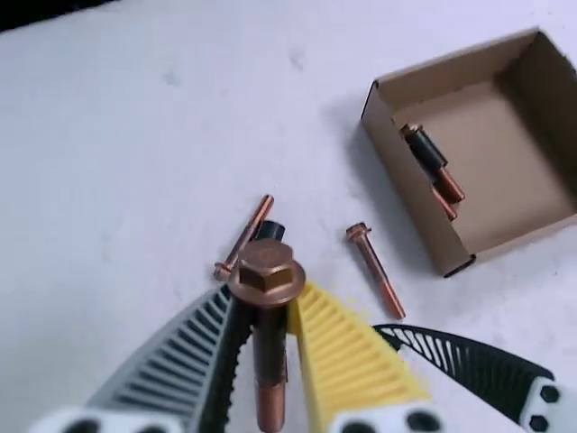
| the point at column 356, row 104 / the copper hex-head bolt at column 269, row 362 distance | 0.281 metres. |
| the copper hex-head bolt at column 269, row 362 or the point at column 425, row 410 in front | The point at column 425, row 410. |
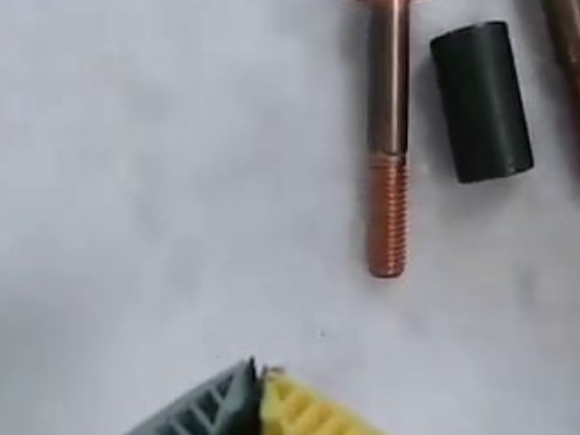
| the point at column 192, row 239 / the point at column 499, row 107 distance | 0.082 metres. |
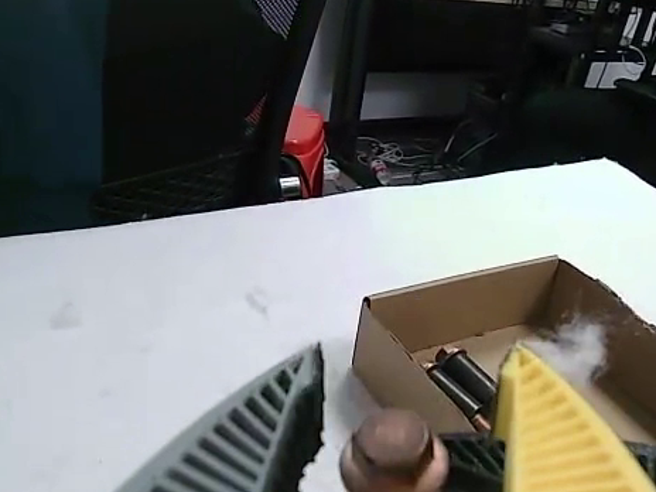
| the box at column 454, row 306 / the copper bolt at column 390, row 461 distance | 0.265 metres. |
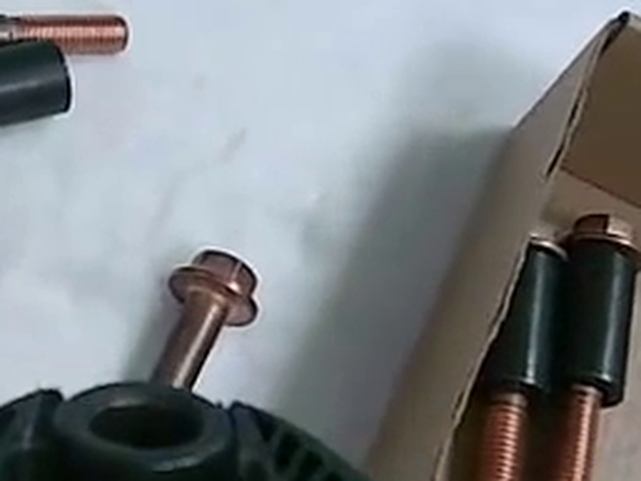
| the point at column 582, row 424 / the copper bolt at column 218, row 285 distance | 0.086 metres. |
